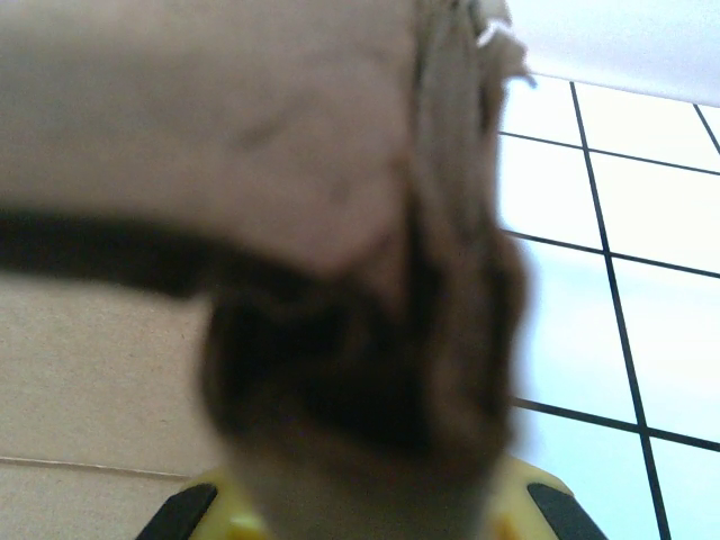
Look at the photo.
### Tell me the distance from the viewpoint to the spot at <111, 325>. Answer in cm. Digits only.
18.9

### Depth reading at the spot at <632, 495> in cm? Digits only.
16.3

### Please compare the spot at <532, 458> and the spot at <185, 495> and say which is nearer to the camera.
spot at <185, 495>

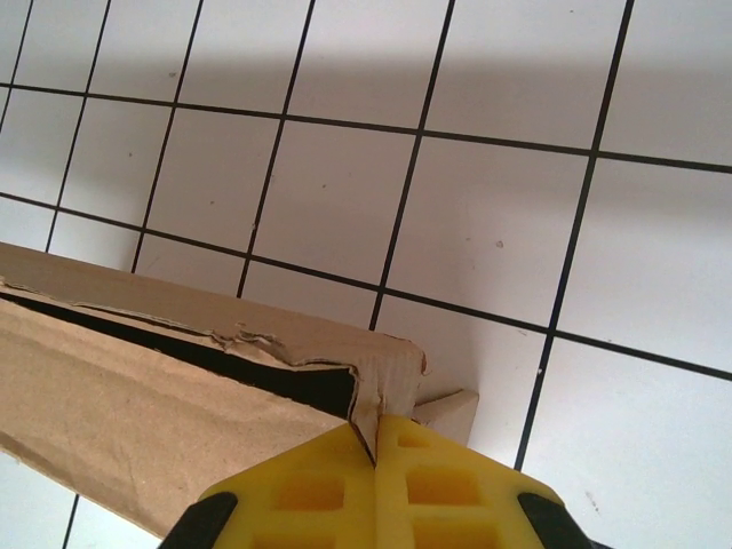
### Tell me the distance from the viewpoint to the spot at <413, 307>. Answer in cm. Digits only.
27.0

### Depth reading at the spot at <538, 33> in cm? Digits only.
26.0

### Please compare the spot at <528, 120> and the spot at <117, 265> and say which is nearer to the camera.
spot at <528, 120>

